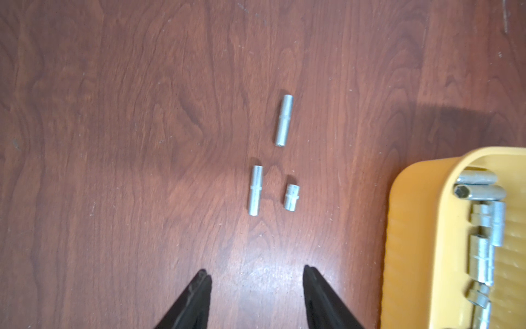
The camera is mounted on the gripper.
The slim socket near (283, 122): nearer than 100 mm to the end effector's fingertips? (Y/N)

N

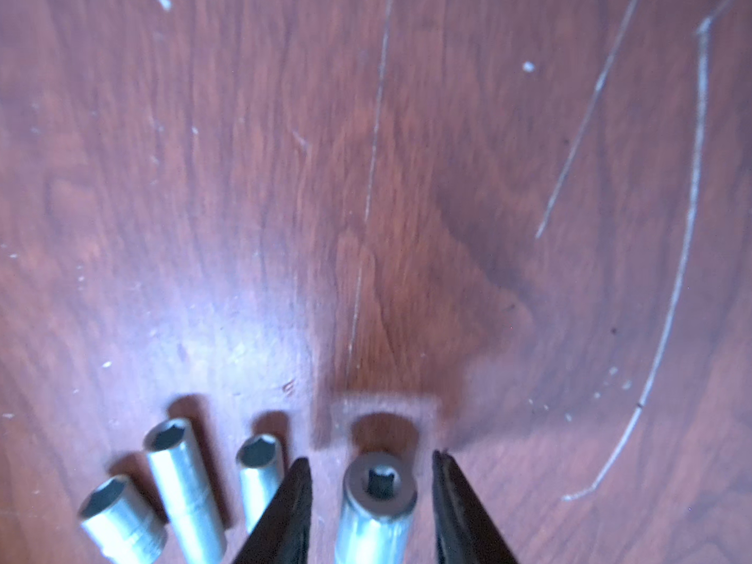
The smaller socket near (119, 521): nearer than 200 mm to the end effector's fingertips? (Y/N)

Y

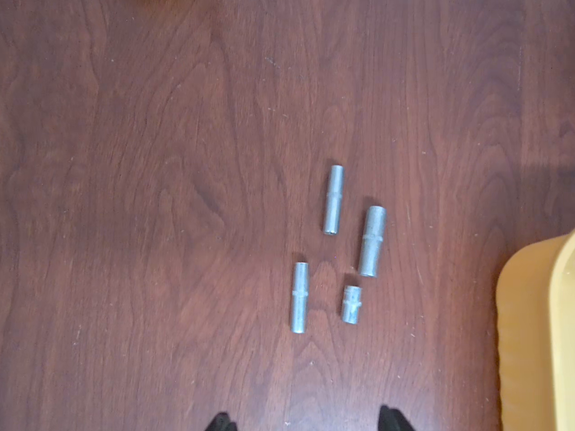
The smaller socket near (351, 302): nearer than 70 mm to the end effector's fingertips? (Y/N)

N

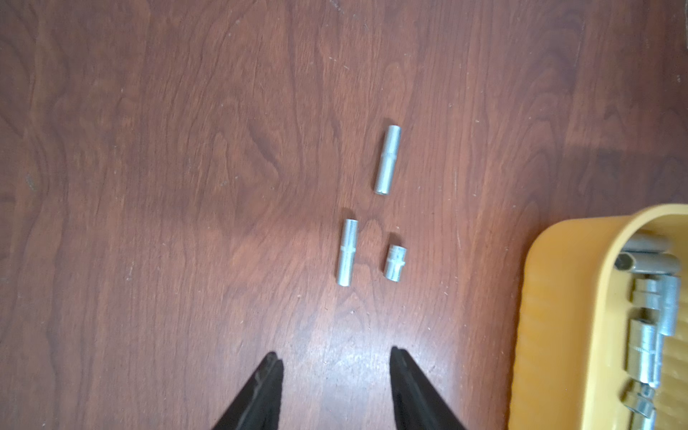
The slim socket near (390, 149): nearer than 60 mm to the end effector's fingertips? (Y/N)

N

